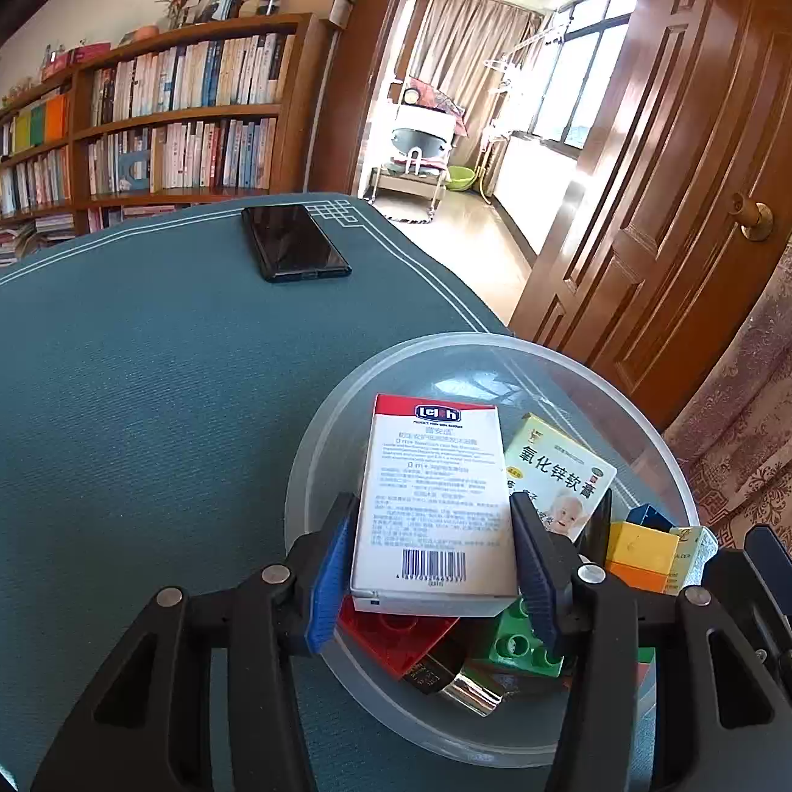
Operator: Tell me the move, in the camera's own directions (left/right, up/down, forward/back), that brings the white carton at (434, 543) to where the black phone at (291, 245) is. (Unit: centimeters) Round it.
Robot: Left: 13cm, up: 19cm and forward: 20cm.
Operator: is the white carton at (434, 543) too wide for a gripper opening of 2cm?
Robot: Yes.
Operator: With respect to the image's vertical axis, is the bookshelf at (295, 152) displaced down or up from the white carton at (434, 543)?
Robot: Up.
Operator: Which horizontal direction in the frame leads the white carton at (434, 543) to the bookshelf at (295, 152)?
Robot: Left.
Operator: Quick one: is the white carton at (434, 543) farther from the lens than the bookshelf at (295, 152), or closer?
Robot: Closer.
